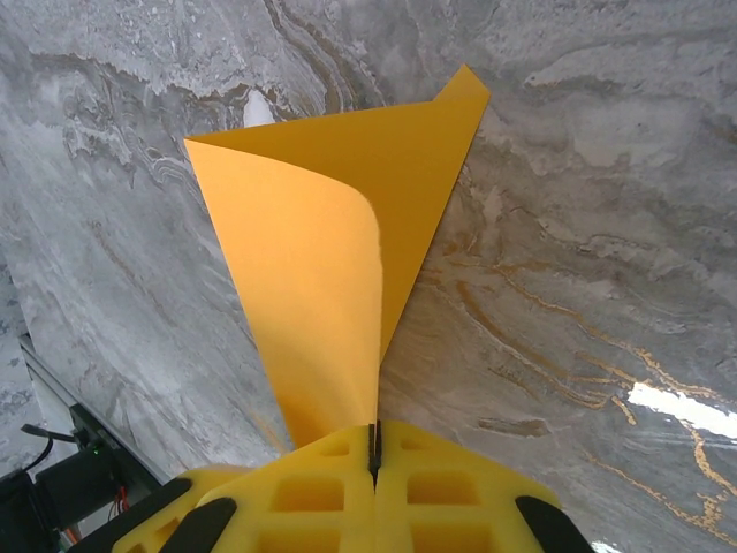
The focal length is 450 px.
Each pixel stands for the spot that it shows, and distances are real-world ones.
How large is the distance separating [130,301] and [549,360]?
299 millimetres

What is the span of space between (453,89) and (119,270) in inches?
11.34

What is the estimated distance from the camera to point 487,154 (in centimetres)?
12.4

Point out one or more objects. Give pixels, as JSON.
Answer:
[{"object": "curled orange sheet", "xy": [311, 265]}]

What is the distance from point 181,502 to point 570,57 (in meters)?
0.17

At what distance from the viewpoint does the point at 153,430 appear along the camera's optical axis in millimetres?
377

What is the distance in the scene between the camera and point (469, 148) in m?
0.13

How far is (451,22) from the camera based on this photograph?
0.12 meters

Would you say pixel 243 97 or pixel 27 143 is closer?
pixel 243 97

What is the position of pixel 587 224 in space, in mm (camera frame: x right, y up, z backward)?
(55, 13, -113)

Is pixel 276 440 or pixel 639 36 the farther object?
pixel 276 440

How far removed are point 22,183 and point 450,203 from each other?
45.1 centimetres

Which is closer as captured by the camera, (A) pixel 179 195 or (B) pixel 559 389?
(B) pixel 559 389

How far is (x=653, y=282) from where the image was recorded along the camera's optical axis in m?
0.11

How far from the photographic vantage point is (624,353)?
11.6cm

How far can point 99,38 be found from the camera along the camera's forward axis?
0.24 m

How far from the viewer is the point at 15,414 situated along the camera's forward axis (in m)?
0.67

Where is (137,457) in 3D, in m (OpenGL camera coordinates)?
(-0.225, -0.175, -0.432)
